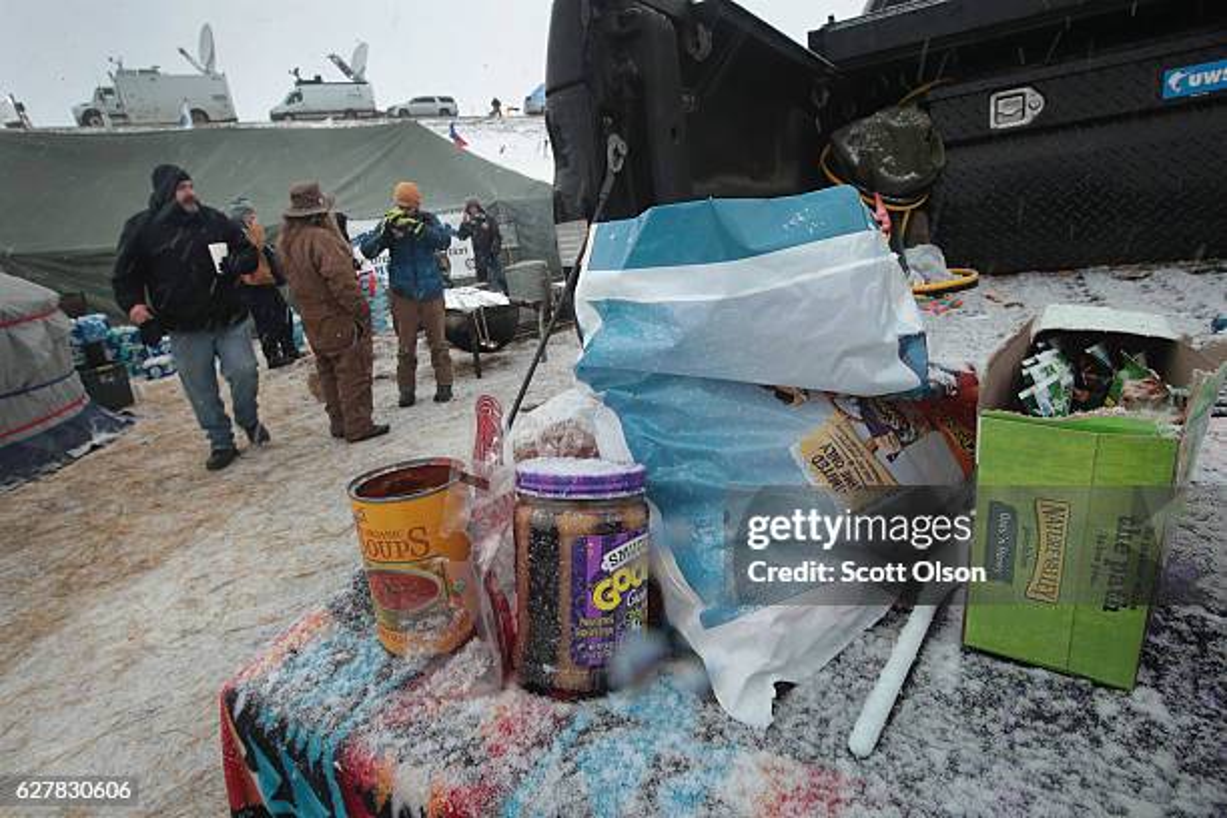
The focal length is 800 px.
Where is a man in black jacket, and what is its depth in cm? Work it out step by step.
Pixel: (193, 301)
Edges: (157, 169), (237, 454)
Span in pixels = sqrt((237 - 157)^2 + (454 - 169)^2) = 296 px
True span: about 178.0 cm
Distance = focal length * true span / span in pixels = 800 * 178.0 / 296 = 481.1 cm
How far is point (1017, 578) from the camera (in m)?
1.43
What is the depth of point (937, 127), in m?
3.54
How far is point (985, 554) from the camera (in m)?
1.46
